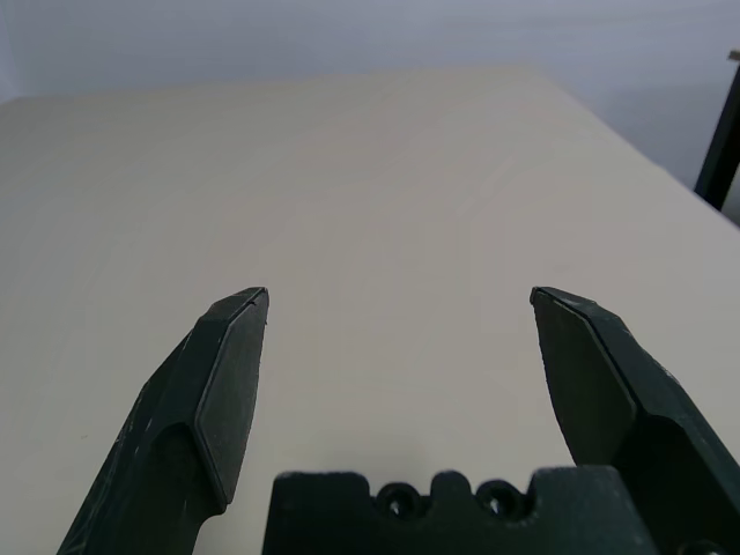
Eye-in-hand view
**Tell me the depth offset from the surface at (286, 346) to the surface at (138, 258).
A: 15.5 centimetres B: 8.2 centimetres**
B: 8.2 centimetres

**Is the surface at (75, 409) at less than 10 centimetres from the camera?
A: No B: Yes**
A: No

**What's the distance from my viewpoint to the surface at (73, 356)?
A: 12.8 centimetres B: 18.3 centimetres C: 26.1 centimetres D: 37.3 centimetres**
C: 26.1 centimetres

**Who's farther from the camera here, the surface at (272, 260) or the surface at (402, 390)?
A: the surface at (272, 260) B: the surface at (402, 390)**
A: the surface at (272, 260)

